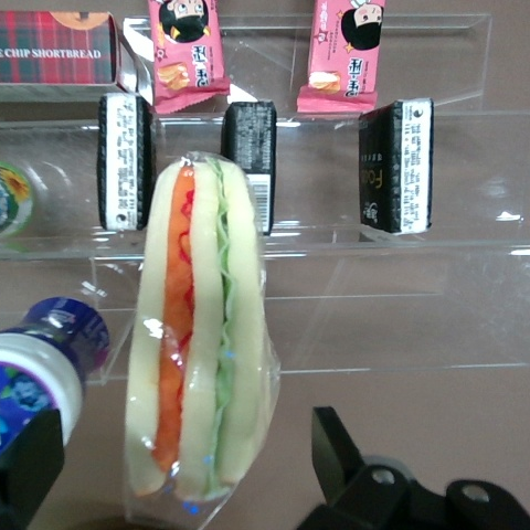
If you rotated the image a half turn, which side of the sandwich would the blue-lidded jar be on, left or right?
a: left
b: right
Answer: b
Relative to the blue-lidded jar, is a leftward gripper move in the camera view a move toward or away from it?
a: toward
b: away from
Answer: a
